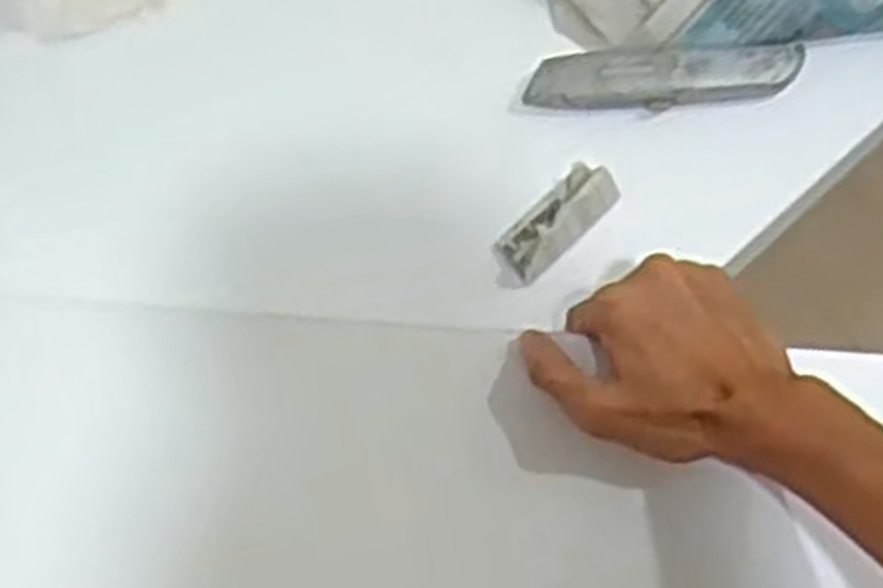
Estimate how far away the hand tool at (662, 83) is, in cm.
67.7
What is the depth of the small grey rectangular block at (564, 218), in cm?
65.7
